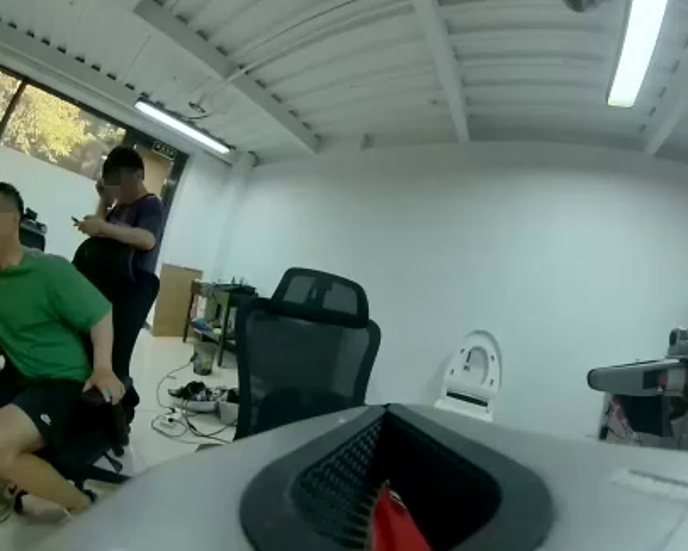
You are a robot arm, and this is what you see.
How far back from the lens is the spot at <503, 278>? I need it in metres.
Answer:
1.70 m
Quick one: depth of the spot at <179, 245>? I need it in metres.
Answer:
3.34 m
How far from the camera would you say the spot at <564, 133> is? I need it in metres.
Answer:
1.62 m
Say the depth of the spot at <247, 254>. I need it in metres.
Answer:
3.32 m
Work out how far the spot at <600, 402> is from the camera's viewpoint. I need it in metres.
Answer:
1.13 m
